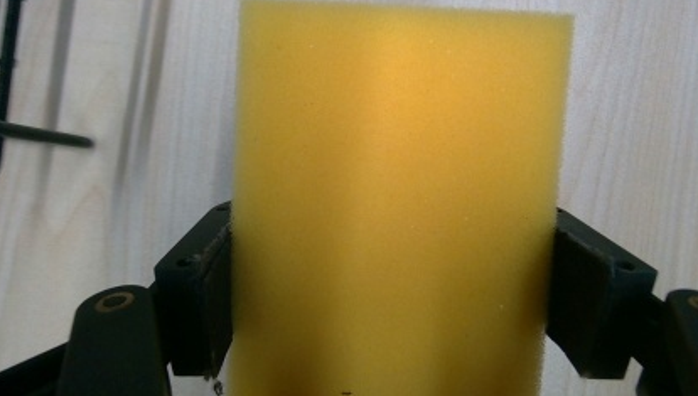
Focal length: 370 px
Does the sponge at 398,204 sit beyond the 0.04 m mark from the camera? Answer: yes
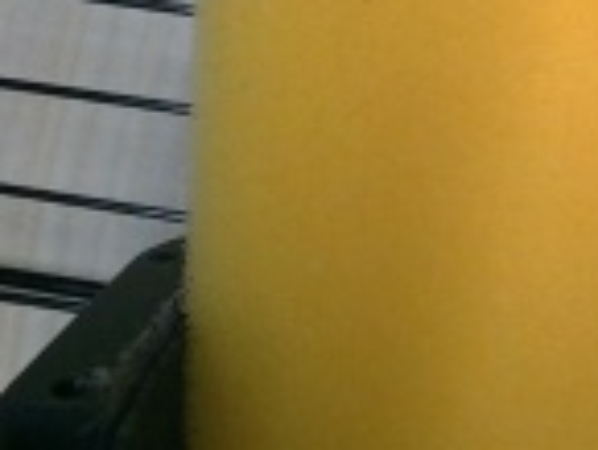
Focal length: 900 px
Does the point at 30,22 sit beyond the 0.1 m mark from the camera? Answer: yes
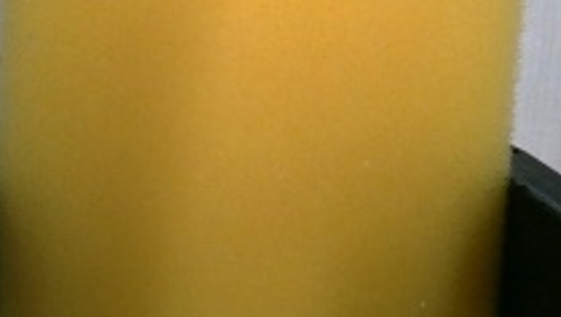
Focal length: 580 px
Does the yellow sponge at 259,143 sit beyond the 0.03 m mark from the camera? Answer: yes
